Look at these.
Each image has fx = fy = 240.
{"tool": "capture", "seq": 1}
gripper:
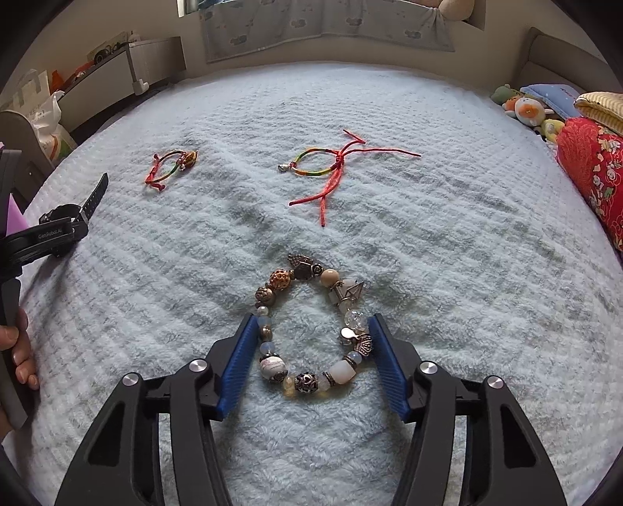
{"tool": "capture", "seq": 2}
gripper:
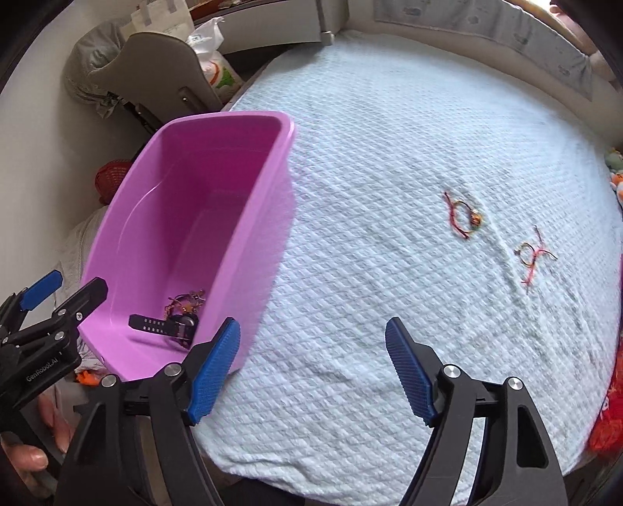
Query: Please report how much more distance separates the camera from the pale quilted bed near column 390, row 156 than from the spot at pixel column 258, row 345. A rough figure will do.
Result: Something like 7 cm.
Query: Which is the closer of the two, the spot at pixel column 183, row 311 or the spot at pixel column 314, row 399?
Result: The spot at pixel column 314, row 399 sits closer.
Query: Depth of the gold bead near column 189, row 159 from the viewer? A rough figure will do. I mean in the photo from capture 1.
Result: The gold bead near column 189, row 159 sits about 21 cm away.
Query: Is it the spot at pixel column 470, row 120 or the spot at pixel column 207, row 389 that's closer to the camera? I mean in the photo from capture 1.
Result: The spot at pixel column 207, row 389 is closest.
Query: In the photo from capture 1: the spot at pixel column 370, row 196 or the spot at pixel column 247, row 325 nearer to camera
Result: I'd say the spot at pixel column 247, row 325.
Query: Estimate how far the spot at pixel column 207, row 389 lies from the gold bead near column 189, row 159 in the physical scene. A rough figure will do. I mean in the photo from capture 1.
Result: ~23 cm
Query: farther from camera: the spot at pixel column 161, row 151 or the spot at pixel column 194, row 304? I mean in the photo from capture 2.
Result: The spot at pixel column 194, row 304 lies farther out.
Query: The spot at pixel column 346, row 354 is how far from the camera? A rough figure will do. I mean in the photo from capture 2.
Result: 33 cm.
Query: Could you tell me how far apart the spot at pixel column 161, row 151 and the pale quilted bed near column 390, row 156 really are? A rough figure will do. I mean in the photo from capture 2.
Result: My estimate is 42 cm.
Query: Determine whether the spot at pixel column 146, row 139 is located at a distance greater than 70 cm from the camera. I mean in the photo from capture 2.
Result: Yes
